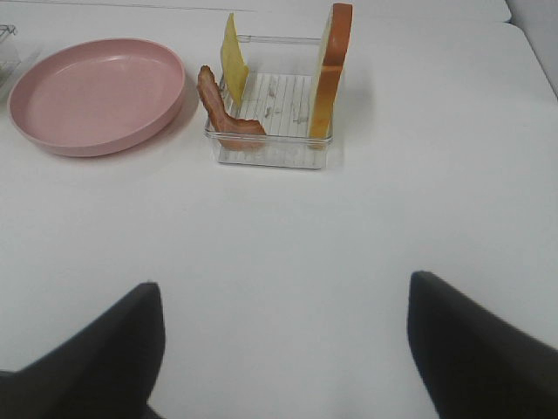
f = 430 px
Which one is less deep in the scene, the spot at pixel (92, 270) or the spot at pixel (96, 175)? Return JSON.
Answer: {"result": "spot at pixel (92, 270)"}
Work out whether the spot at pixel (550, 360) or the spot at pixel (518, 250) is the more distant one. Return JSON.
Answer: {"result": "spot at pixel (518, 250)"}
Which has more distance from the camera: the spot at pixel (28, 326) or the spot at pixel (472, 137)? Return JSON.
Answer: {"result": "spot at pixel (472, 137)"}
What is the depth value of the spot at pixel (457, 207) (cm)? Return JSON.
Answer: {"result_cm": 44.0}
Give an estimate of the distance between the spot at pixel (28, 326) and the spot at pixel (92, 270). Measure in cm. Return JSON.
Answer: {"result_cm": 6.6}
what is distance between the spot at pixel (472, 137) and the spot at pixel (550, 360)
Measure in cm. Return JSON.
Answer: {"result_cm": 47.2}
Can you estimate how far the spot at pixel (96, 175) is from the spot at pixel (518, 250) (cm)? Return JSON.
Answer: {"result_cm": 43.0}
